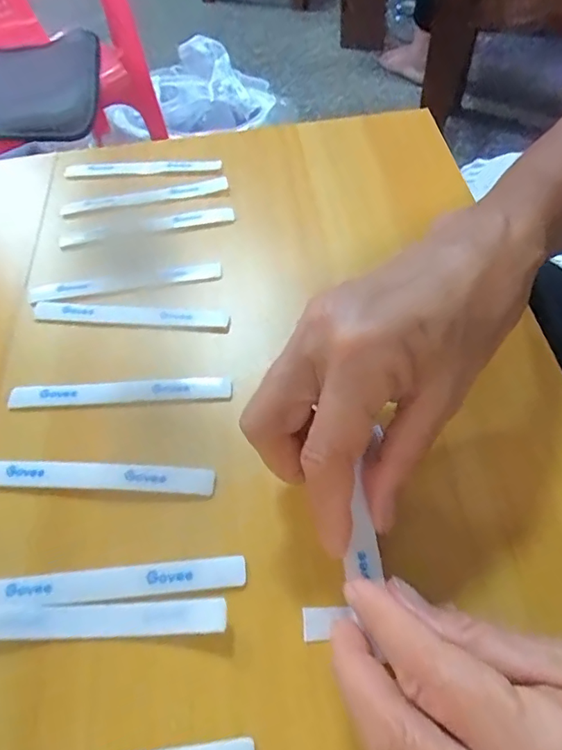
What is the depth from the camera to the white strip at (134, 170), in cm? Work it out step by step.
Edge pixels: (63, 172), (222, 165)
Actual span parallel to the image plane ≈ 11.7 cm
Apparent span = √((222 - 63)² + (172 - 165)²) = 159 px
Focal length ≈ 500 px
Depth = focal length · actual span / apparent span = 500 · 11.7 / 159 = 36.8 cm
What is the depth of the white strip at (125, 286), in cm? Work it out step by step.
Edge pixels: (29, 296), (222, 271)
Actual span parallel to the image plane ≈ 12.2 cm
Apparent span = √((222 - 29)² + (296 - 271)²) = 195 px
Depth = focal length · actual span / apparent span = 500 · 12.2 / 195 = 31.3 cm
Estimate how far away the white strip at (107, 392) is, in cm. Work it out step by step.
Edge pixels: (8, 397), (233, 388)
Actual span parallel to the image plane ≈ 12.0 cm
Apparent span = √((233 - 8)² + (397 - 388)²) = 225 px
Depth = focal length · actual span / apparent span = 500 · 12.0 / 225 = 26.7 cm
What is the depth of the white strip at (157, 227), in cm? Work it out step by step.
Edge pixels: (58, 243), (234, 213)
Actual span parallel to the image plane ≈ 12.1 cm
Apparent span = √((234 - 58)² + (243 - 213)²) = 179 px
Depth = focal length · actual span / apparent span = 500 · 12.1 / 179 = 33.8 cm
